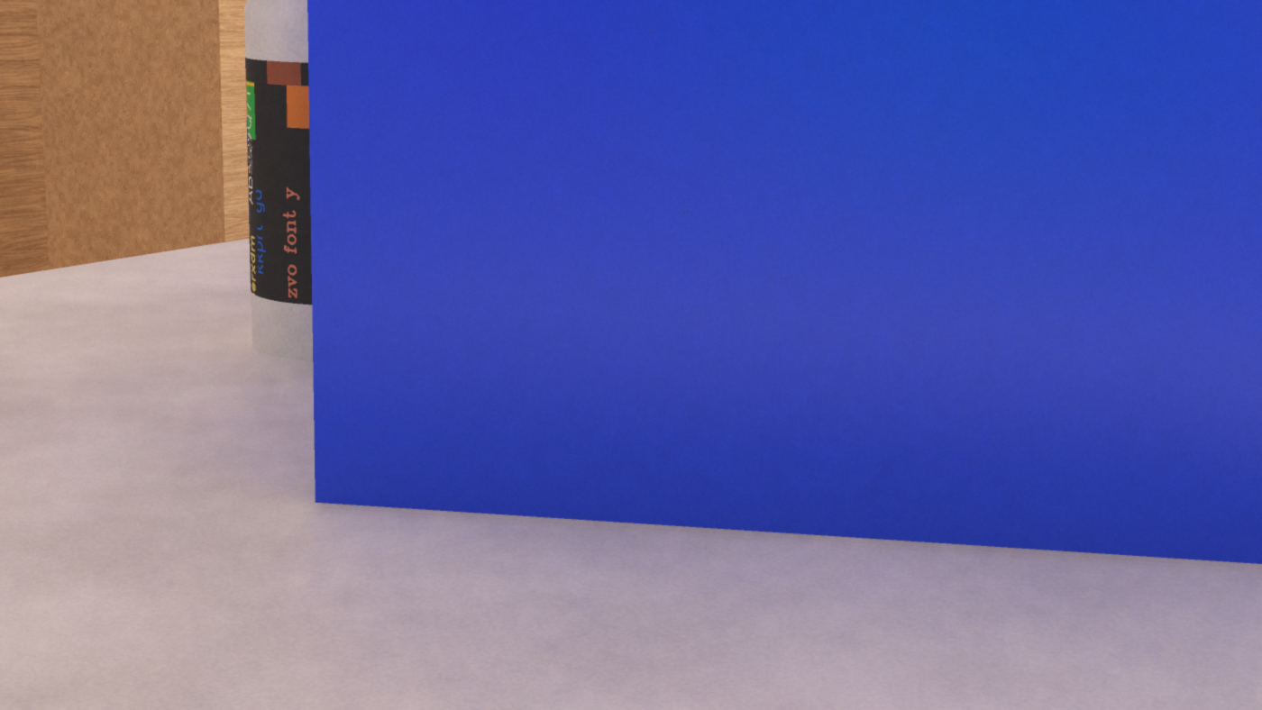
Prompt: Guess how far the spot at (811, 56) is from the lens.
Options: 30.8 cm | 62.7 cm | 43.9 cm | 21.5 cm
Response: 30.8 cm

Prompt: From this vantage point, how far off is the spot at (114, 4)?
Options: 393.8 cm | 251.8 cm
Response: 251.8 cm

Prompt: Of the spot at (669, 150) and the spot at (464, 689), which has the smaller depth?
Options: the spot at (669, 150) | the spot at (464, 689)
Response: the spot at (464, 689)

